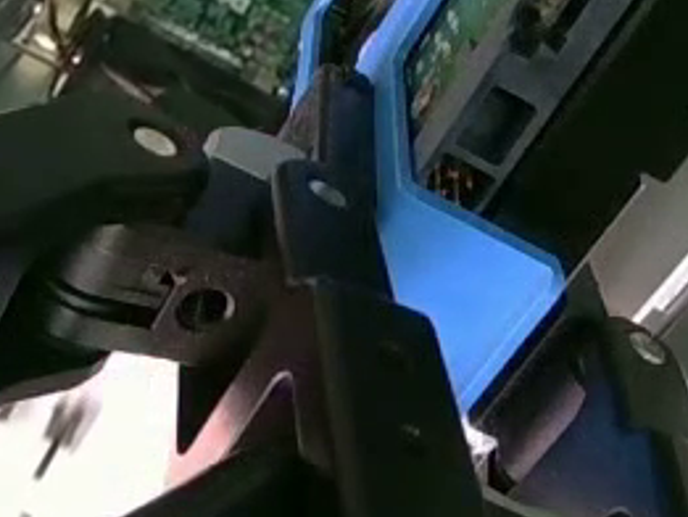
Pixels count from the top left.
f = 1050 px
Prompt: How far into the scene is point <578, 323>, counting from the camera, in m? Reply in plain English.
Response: 0.133m from the camera.

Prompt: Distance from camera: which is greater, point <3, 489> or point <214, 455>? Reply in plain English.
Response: Point <3, 489> is more distant.

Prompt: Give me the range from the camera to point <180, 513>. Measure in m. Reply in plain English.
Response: Point <180, 513> sits about 0.076m away.

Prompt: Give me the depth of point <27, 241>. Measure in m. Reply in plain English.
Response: I'd say 0.093m.

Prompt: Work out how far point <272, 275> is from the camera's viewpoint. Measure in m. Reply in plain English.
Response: Depth: 0.108m.

